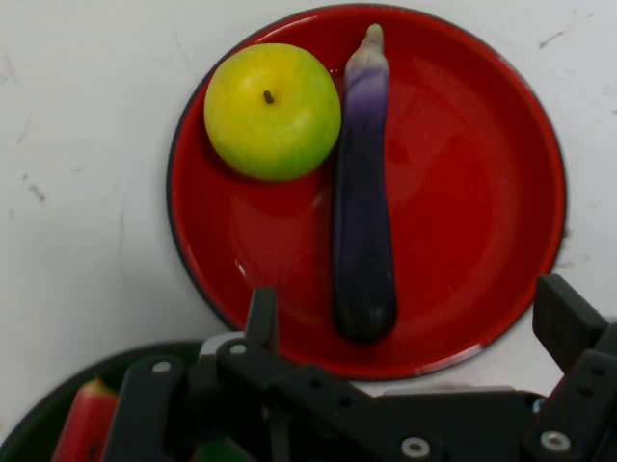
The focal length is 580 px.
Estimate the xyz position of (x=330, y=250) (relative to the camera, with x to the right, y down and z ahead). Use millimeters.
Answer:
(12, 12, 339)

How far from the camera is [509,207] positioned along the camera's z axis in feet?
1.199

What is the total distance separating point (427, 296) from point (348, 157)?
0.098 m

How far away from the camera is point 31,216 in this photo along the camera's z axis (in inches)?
14.65

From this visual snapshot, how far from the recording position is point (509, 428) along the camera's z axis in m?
0.107

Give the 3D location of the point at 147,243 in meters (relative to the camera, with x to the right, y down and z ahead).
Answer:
(-0.102, 0.009, 0.367)

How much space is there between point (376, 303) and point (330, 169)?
0.100m

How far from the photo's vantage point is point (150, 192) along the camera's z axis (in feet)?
1.234

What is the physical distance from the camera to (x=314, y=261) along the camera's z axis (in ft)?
1.176

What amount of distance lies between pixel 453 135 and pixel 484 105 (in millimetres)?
26

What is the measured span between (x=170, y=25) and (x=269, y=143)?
0.149 meters

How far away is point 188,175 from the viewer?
34.9 cm

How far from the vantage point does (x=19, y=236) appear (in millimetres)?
369

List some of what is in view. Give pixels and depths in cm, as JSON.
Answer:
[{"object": "green-yellow apple", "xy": [271, 111], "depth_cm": 31.9}, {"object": "red plate", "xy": [462, 192], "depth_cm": 37.2}, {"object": "green plate", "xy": [116, 365], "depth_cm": 30.8}]

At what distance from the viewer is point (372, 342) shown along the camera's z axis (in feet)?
1.071
